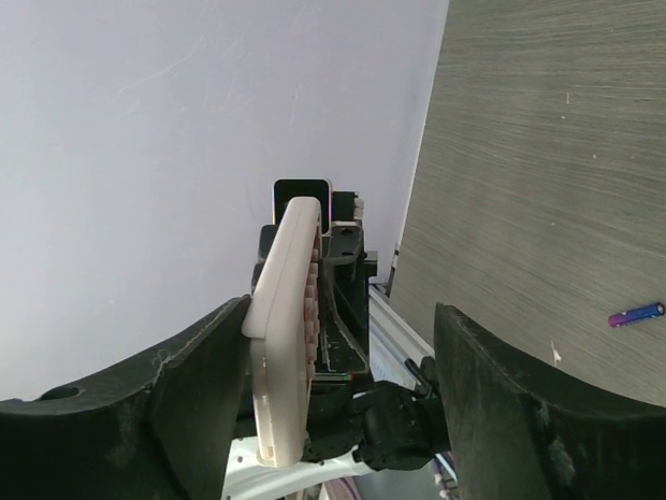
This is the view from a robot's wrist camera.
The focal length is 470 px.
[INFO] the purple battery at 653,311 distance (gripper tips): 12.3 in
